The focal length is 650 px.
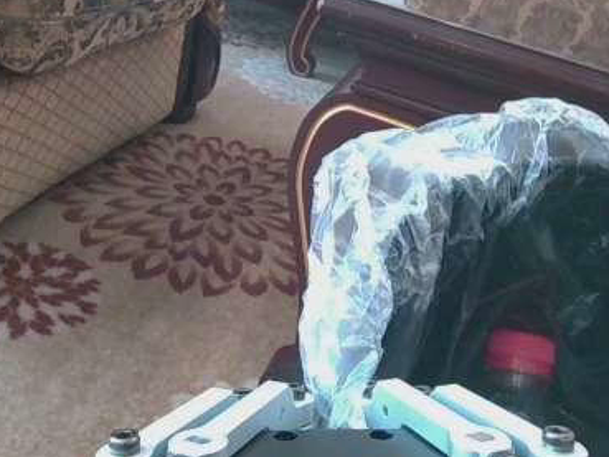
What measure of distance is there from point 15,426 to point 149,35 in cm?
72.2

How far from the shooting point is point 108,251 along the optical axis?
1013 millimetres

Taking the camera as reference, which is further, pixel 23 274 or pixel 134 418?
pixel 23 274

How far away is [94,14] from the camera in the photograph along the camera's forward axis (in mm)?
848

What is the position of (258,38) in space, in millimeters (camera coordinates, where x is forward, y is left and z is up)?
(2236, 159, 654)

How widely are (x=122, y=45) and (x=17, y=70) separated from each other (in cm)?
29.9

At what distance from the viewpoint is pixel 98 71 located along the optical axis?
102.6 centimetres

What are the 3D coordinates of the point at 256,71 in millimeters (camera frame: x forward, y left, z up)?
(1928, 142, 465)

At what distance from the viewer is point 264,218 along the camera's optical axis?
3.983 feet

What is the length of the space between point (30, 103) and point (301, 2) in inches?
76.10

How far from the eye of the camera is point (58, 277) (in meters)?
0.930

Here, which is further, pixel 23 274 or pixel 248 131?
pixel 248 131

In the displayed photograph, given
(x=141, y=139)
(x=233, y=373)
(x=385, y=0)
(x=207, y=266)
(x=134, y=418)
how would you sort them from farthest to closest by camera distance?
1. (x=141, y=139)
2. (x=207, y=266)
3. (x=233, y=373)
4. (x=134, y=418)
5. (x=385, y=0)

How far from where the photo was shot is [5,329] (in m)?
0.820

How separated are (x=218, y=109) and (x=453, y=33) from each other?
3.718 feet

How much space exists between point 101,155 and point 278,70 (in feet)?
3.101

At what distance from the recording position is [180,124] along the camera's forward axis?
1477 millimetres

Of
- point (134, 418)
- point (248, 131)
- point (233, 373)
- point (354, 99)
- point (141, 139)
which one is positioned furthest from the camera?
point (248, 131)

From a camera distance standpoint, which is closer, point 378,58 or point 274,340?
point 378,58

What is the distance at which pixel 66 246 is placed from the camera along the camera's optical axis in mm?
999

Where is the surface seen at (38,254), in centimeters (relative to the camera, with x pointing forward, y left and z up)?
(96.2, 39.8, -4.0)

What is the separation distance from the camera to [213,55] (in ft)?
4.722

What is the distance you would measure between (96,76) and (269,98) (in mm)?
775
